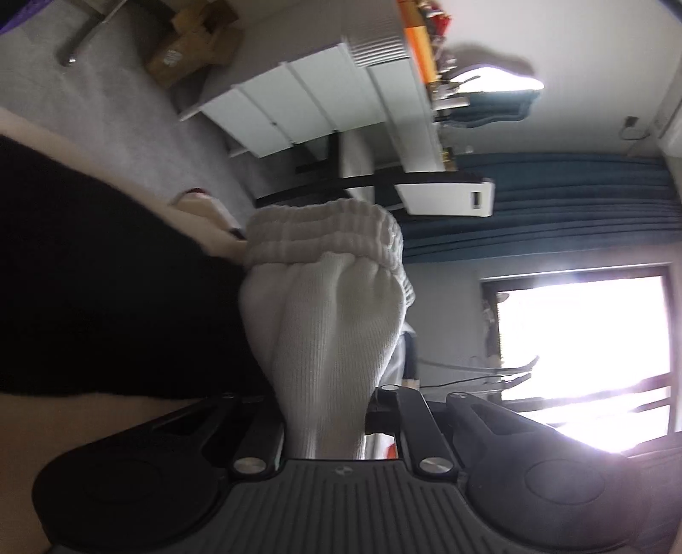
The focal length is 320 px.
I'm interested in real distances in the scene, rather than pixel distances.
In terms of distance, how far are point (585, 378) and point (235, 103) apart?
7.102ft

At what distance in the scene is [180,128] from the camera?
34.25 inches

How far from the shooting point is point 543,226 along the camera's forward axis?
5.142 ft

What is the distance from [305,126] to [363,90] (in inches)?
11.09

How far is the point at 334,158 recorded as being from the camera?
1.128 metres

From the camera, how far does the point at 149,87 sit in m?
0.715

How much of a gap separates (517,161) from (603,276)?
2.990 feet

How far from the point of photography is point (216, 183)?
3.429 feet

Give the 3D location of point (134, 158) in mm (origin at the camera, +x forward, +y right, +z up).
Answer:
(709, -629, 407)

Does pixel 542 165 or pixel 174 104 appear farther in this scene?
pixel 542 165

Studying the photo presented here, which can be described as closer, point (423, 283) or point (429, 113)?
point (429, 113)

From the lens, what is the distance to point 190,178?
923 millimetres

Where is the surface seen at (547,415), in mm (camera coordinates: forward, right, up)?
(1458, 1134, -676)

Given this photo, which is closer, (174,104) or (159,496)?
(159,496)

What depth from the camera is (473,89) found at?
4.042 ft

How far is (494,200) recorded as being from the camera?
1.694 metres

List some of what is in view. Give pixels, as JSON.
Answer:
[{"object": "black garment", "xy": [107, 277]}, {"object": "bright window", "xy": [584, 341]}, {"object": "white ribbed sock", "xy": [328, 315]}]

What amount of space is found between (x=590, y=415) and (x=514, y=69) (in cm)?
188.7
